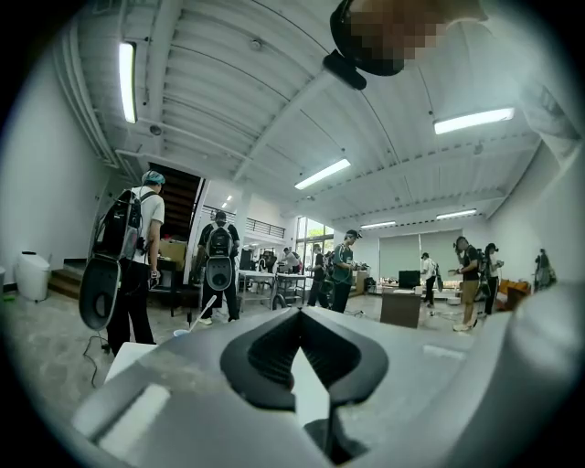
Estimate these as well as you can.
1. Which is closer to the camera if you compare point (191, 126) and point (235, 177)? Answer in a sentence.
Checking point (191, 126) against point (235, 177), the one with less depth is point (191, 126).
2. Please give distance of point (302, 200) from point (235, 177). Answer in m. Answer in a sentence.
The direct distance between point (302, 200) and point (235, 177) works out to 1.85 meters.
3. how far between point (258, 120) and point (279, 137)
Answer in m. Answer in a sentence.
The segment joining point (258, 120) and point (279, 137) has a length of 0.40 meters.
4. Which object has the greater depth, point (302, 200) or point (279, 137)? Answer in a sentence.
For point (302, 200) versus point (279, 137), the deeper object is point (302, 200).
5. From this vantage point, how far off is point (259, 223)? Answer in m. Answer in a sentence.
Point (259, 223) has a depth from the camera of 4.85 meters.
